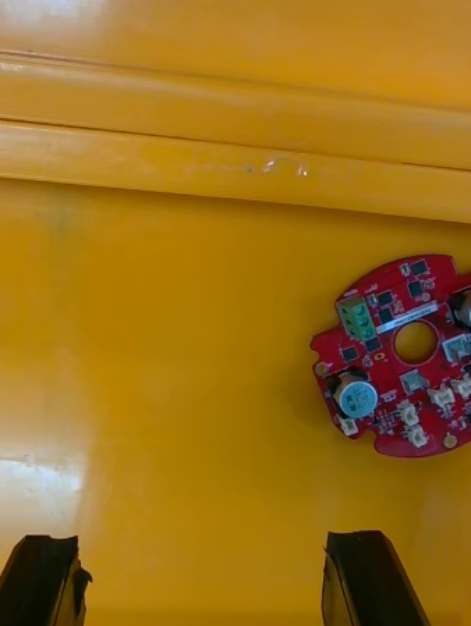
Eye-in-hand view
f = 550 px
Prompt: Range to the circuit board located at (418, 355)? Round it.
Response: About 24 centimeters.

Prompt: distance camera pixel (383, 130)
Round it.
Response: About 15 centimeters.

Prompt: What's the camera depth reading for pixel (218, 370)? Round it.
Response: About 24 centimeters.

Prompt: How much distance separates the camera from pixel (192, 150)? Round it.
Response: About 15 centimeters.

